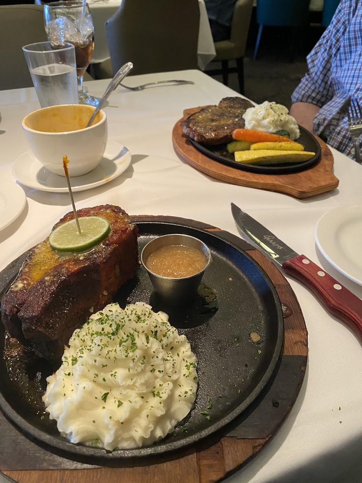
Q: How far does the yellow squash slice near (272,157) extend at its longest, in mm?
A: About 110 mm
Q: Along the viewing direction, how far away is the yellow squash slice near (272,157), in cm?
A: About 65.9 cm
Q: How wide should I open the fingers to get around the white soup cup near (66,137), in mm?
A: About 107 mm
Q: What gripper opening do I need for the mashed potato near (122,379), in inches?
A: About 4.5 in
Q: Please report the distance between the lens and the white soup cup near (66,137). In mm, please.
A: About 582 mm
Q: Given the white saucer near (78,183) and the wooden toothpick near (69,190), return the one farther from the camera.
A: The white saucer
